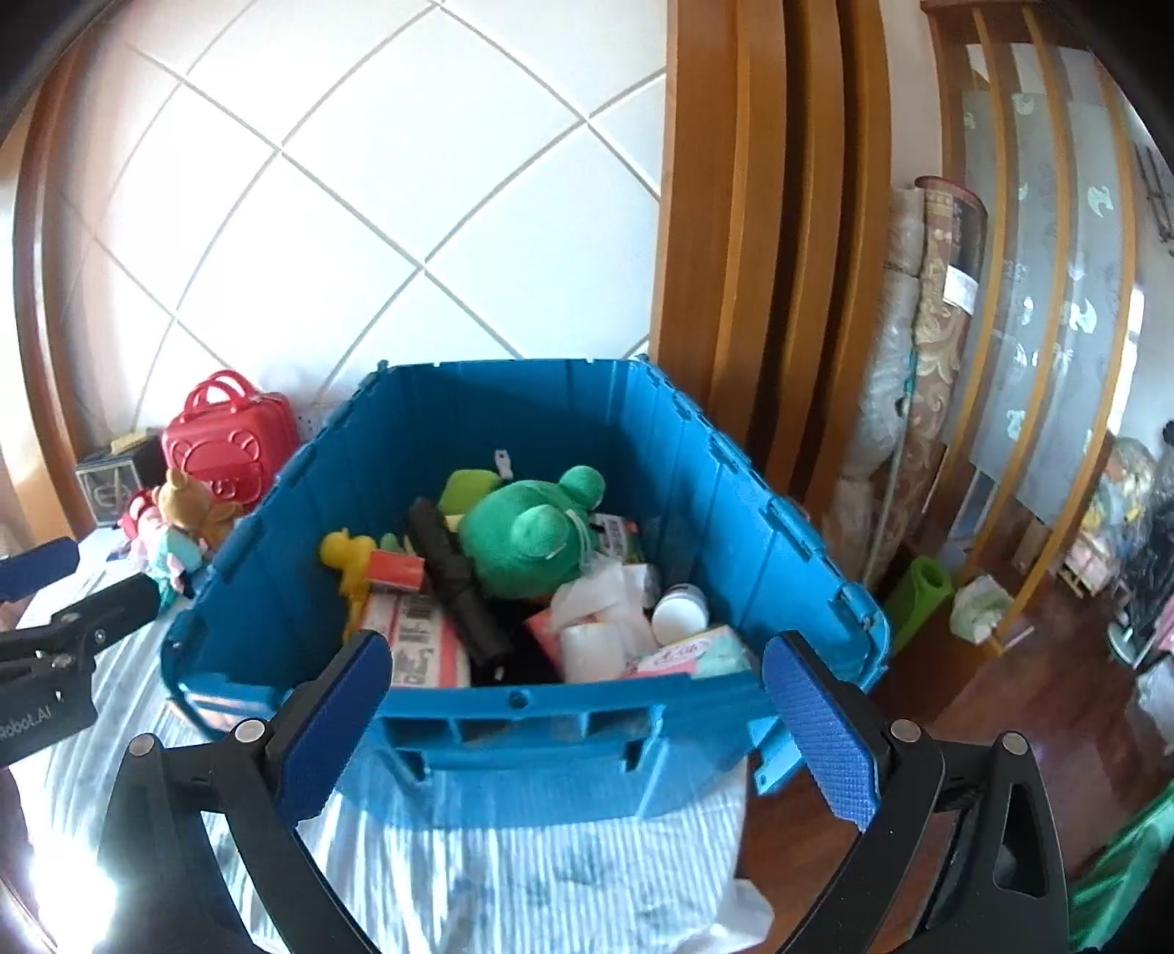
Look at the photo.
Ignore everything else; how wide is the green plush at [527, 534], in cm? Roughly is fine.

Roughly 10 cm.

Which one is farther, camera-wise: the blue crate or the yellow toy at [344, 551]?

The yellow toy.

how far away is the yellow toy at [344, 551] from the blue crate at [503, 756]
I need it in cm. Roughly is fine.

Roughly 23 cm.

